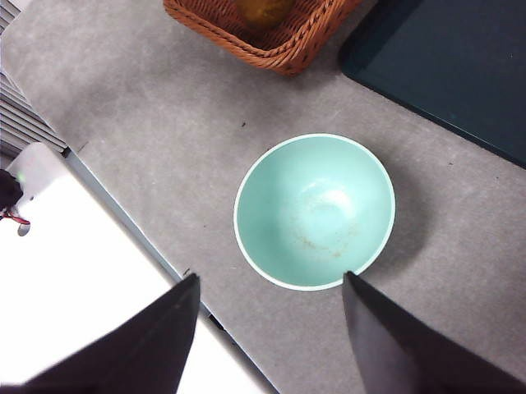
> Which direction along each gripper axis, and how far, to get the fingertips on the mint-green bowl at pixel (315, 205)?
Move 4.0 cm right, 5.4 cm down and 19.7 cm forward.
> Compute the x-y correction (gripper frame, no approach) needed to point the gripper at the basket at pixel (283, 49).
Aligning the claw with the basket at pixel (283, 49) in the gripper's own frame takes 1.2 cm right and 7.4 cm up.
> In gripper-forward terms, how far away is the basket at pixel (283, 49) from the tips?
23.7 cm forward.
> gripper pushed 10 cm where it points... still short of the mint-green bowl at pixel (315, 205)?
Yes.
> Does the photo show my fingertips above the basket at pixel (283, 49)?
No.
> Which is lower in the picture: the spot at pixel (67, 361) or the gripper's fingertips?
The spot at pixel (67, 361) is lower in the picture.
